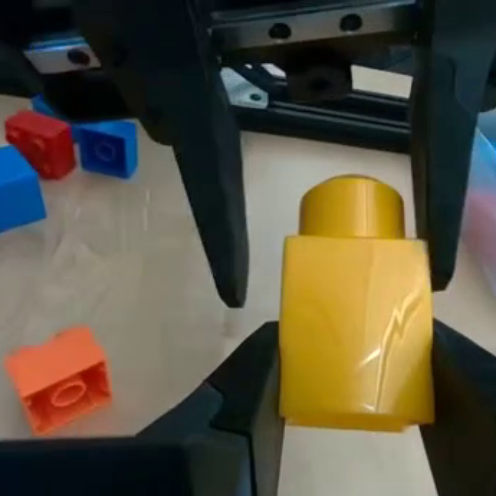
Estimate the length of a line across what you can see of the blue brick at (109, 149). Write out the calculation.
True size ≈ 3.6 cm
Edge pixels: (80, 151), (136, 148)
Size in the image = √((136 - 80)² + (151 - 148)²) = 56 px
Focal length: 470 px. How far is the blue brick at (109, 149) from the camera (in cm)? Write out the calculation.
Depth = focal length · true size / size in the image = 470 · 3.6 / 56 = 30.2 cm
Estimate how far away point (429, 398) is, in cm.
8.7
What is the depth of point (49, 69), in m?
0.137
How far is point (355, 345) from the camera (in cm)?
9.0
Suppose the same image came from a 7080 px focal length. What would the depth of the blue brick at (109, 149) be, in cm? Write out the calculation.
Depth = focal length · true size / size in the image = 7080 · 3.6 / 56 = 455.1 cm
